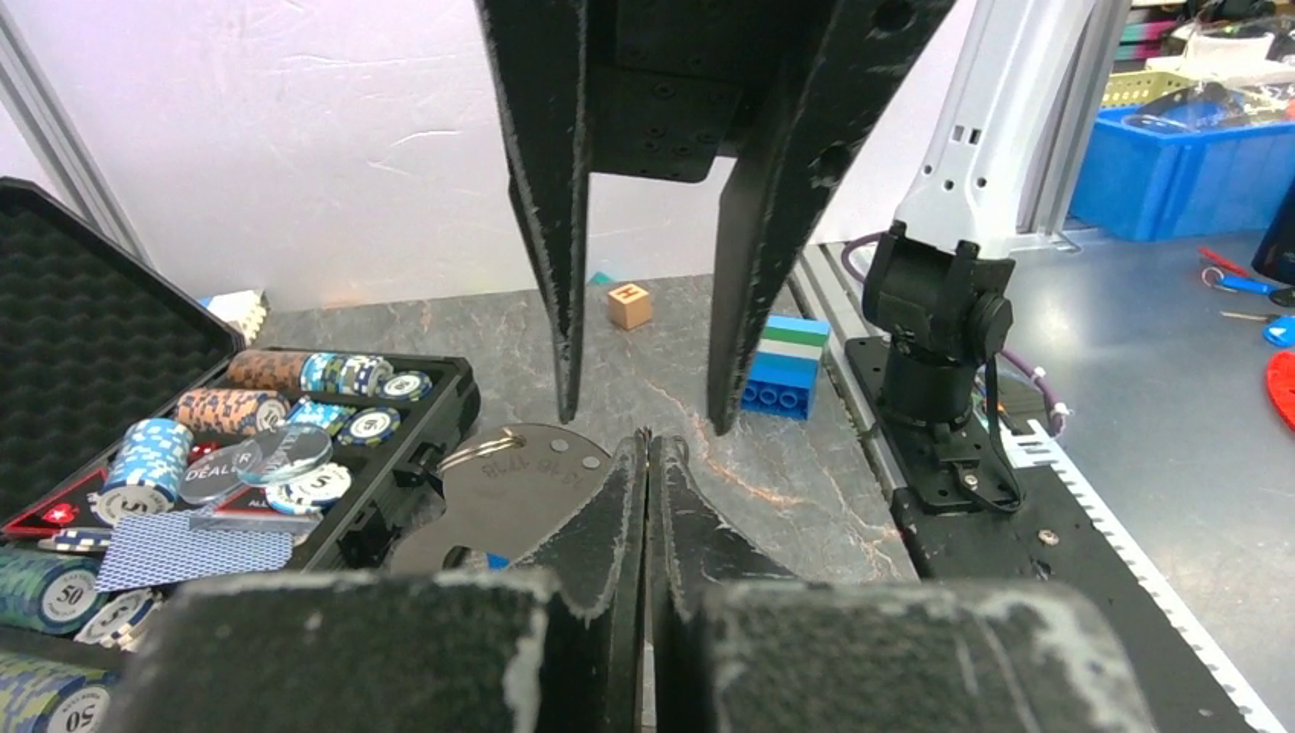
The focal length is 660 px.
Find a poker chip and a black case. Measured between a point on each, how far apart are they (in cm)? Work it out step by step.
Poker chip: pixel (374, 423), depth ~ 45.6 cm
Black case: pixel (110, 339), depth ~ 50.9 cm
Offset in the image plane ~ 23.8 cm
Depth offset = 50.9 - 45.6 = 5.3 cm
Straight-line distance = sqrt(offset in the image plane**2 + depth offset**2) = sqrt(23.8**2 + 5.3**2) = 24.4 cm
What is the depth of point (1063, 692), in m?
0.030
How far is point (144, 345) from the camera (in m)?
0.523
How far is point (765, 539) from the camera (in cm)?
42.4
